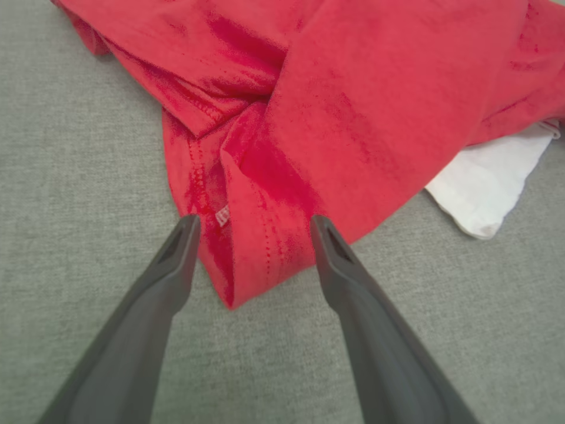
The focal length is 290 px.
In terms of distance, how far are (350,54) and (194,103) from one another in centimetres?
7.9

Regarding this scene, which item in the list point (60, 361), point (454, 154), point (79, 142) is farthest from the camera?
point (454, 154)

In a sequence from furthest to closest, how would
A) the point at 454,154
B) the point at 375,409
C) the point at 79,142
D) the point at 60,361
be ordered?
the point at 454,154 > the point at 79,142 > the point at 60,361 > the point at 375,409

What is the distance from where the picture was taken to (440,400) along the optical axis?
0.05 m

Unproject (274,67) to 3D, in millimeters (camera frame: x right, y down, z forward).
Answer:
(-4, -68, 133)

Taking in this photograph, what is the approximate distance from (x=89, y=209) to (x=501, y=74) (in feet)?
0.72

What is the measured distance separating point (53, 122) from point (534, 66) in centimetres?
26.3

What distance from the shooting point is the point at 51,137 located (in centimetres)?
12.3

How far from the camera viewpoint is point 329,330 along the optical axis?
0.398 ft

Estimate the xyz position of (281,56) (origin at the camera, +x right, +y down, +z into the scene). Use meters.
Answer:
(0.000, -0.073, 0.131)

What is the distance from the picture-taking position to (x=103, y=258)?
10.9 cm

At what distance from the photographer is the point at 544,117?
16.6 cm

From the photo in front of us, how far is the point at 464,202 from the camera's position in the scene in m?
0.16

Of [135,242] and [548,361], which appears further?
[548,361]

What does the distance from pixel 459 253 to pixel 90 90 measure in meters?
0.21

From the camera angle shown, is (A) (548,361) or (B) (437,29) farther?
(B) (437,29)

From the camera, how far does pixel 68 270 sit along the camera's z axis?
10.5 centimetres

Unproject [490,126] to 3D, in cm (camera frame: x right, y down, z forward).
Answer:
(11.7, -4.8, 16.5)

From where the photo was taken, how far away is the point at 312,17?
13.6cm

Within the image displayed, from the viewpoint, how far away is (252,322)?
0.377 feet

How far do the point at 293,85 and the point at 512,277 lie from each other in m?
0.15

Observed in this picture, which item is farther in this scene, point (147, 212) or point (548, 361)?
point (548, 361)

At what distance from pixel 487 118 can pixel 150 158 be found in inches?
7.08
